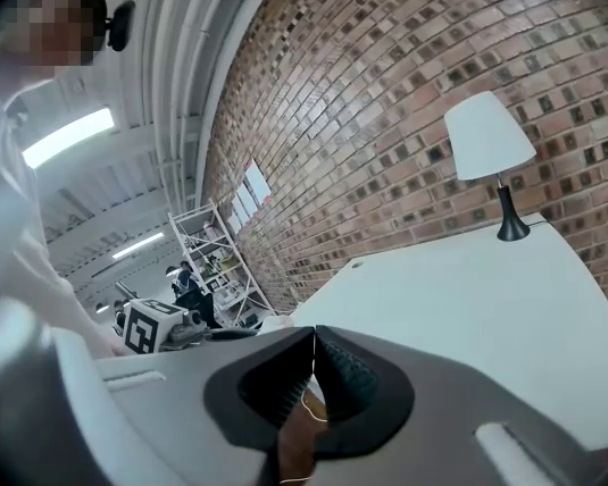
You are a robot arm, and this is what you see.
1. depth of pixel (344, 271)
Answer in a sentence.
It's about 77.5 cm away.
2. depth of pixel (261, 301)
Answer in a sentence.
It's about 245.6 cm away.
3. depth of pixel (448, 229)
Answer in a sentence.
It's about 50.1 cm away.
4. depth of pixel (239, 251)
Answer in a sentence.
It's about 235.1 cm away.
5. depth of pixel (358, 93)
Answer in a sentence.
It's about 51.0 cm away.
